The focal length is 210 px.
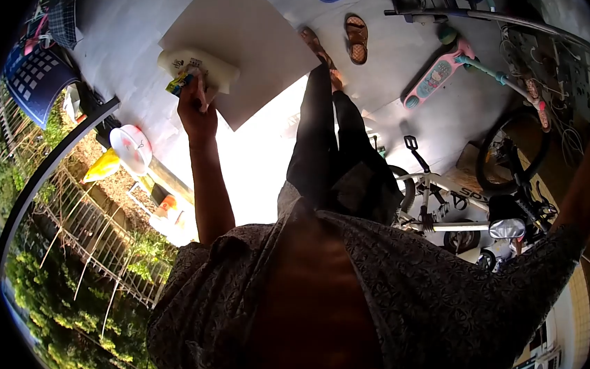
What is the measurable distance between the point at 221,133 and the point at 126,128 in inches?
49.63

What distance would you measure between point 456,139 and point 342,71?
90.5 cm

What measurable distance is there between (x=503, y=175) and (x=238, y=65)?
58.09 inches

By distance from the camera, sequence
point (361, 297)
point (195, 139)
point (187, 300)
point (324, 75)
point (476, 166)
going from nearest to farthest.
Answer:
1. point (361, 297)
2. point (187, 300)
3. point (195, 139)
4. point (324, 75)
5. point (476, 166)

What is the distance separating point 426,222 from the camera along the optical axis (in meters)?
0.84

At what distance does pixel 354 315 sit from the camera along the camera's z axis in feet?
0.53

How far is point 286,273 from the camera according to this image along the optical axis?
219 mm

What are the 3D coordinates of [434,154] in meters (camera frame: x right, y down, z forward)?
(0.944, -0.204, 1.214)

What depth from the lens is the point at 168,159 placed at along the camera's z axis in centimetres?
211.2

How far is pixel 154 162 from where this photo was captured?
2069 mm

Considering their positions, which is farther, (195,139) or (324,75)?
(324,75)

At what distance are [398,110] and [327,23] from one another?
673mm

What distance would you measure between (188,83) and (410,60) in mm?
1111

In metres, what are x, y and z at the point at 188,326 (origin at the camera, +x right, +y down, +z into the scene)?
(-0.120, 0.153, 0.174)

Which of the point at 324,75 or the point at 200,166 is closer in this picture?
the point at 200,166

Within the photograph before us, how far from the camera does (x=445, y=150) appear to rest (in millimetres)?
1190

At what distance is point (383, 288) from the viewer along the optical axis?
18.1 cm

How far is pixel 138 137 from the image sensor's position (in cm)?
171.3

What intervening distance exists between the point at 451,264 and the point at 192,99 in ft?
1.63

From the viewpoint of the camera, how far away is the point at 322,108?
823 mm

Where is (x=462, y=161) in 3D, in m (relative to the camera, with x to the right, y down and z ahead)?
(1.247, -0.170, 1.236)

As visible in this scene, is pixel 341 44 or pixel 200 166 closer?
pixel 200 166

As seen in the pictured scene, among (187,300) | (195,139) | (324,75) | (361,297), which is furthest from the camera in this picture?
(324,75)
